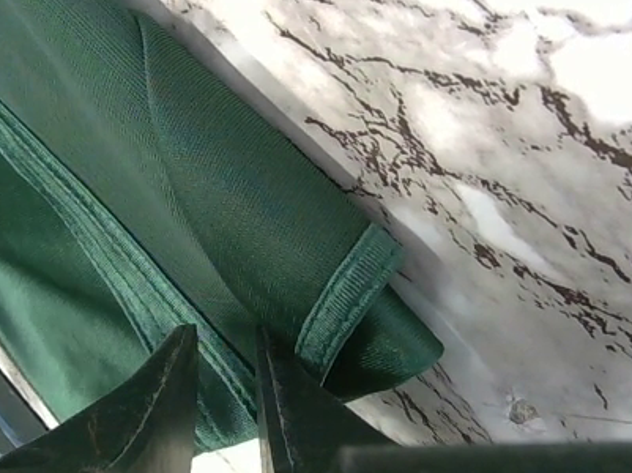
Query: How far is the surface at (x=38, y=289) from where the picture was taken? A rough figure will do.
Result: 0.21 meters
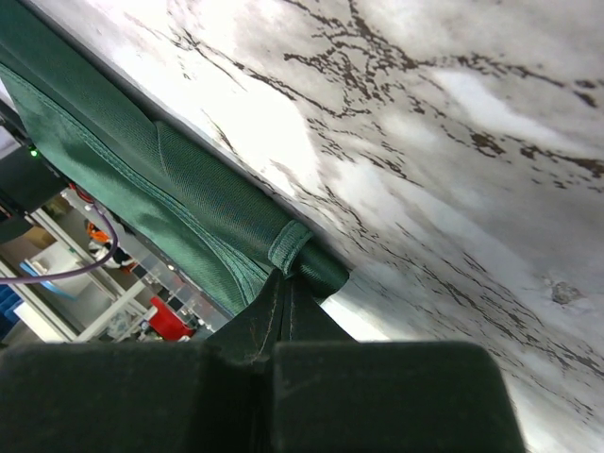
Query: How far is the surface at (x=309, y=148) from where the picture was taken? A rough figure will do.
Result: 0.09 meters
